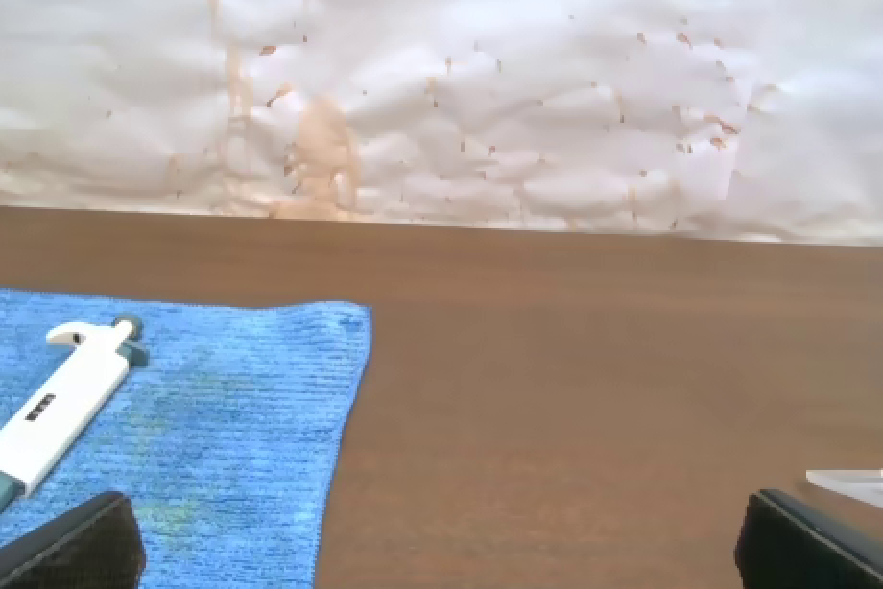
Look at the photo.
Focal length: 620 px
* **depth of the blue cloth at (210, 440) (millimeters):** 350
* **side offset from the jaws to the blue cloth (millimeters; positive means right):** -134
